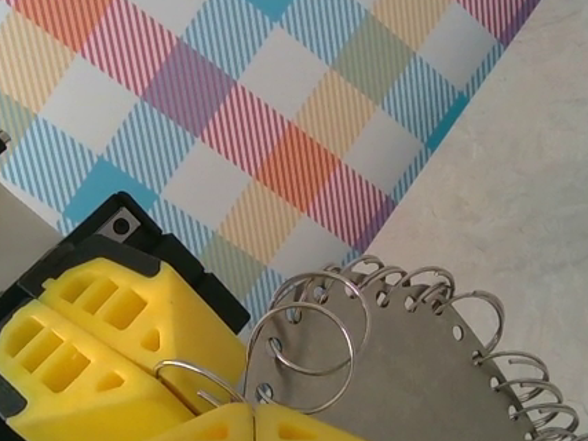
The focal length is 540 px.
Q1. If I'm looking through this camera, how far away is the spot at (103,70)? Give it in cm.
A1. 63.7

Q2. What's the distance to the spot at (258,68) from the camera position? Give it in cm.
A2. 68.8

Q3. Camera distance of the spot at (522,265)? Give it in cm.
A3. 46.9

Q4. Let me know the depth of the spot at (75,61). Give it in cm.
A4. 62.7

Q5. Please determine whether the spot at (303,73) is closer to the camera than the spot at (557,239).
A5. no

Q6. If I'm looking through this camera, how far away is the spot at (550,292)? Give it in cm.
A6. 42.9

